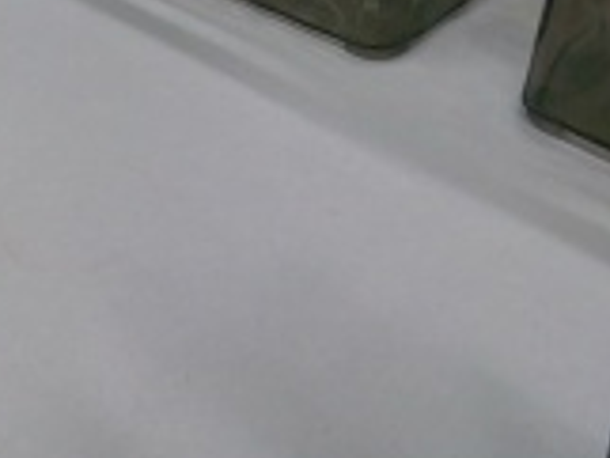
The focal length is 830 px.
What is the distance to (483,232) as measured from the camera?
0.617 feet

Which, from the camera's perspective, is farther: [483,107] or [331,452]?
[483,107]

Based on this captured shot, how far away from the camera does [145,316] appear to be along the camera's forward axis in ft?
0.558

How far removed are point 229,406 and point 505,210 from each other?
0.080 m

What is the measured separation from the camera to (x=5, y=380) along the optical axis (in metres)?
0.158

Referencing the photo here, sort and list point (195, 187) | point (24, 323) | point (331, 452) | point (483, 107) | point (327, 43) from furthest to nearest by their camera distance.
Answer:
1. point (327, 43)
2. point (483, 107)
3. point (195, 187)
4. point (24, 323)
5. point (331, 452)

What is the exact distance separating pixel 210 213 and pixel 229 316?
0.104ft

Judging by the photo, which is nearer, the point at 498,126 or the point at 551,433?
the point at 551,433

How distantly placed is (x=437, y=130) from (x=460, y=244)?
0.040 meters

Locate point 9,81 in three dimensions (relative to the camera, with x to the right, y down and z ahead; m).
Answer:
(-0.086, -0.043, 0.234)

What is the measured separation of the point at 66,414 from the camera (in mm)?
152

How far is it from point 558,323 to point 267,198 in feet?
0.230

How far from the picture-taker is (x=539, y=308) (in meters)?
0.173

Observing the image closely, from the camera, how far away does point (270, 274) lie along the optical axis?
178 mm

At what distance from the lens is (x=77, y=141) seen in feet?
0.697

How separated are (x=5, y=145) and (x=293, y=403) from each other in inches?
4.35

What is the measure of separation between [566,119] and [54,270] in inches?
4.95

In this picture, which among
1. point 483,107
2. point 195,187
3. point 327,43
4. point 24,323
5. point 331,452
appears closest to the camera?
point 331,452

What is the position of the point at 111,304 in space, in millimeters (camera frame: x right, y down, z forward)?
(-41, 16, 172)

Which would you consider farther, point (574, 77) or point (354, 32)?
point (354, 32)

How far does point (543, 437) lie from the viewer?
0.150 meters

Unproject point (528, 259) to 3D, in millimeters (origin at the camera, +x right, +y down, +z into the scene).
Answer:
(47, 7, 182)

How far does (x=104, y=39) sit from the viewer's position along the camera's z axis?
24.8 cm
